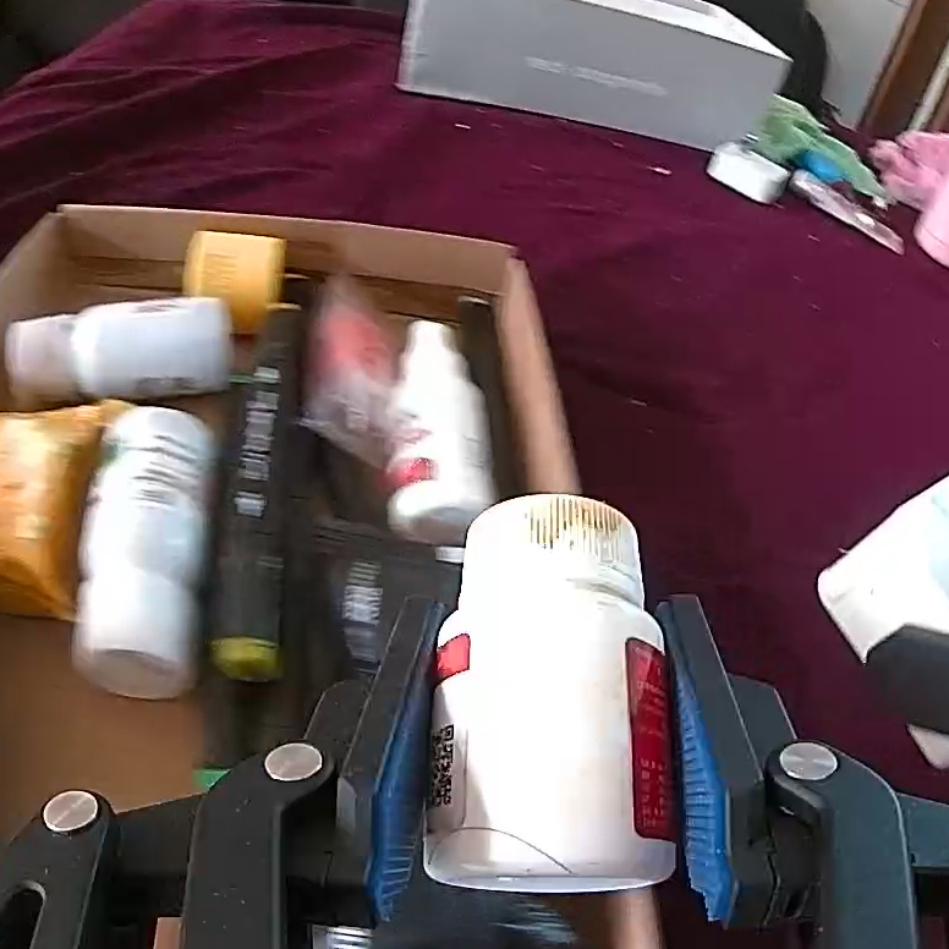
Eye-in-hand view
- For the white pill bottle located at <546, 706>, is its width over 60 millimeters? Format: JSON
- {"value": false}
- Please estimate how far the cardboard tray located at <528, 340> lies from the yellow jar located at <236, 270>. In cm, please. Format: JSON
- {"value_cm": 10.9}
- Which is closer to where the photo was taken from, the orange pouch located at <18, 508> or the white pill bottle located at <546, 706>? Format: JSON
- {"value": "white pill bottle"}
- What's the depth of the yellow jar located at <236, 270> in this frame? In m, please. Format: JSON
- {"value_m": 0.248}
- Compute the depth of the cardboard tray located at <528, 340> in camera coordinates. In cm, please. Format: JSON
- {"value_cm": 26.8}
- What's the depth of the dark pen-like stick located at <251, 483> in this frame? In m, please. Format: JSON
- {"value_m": 0.193}
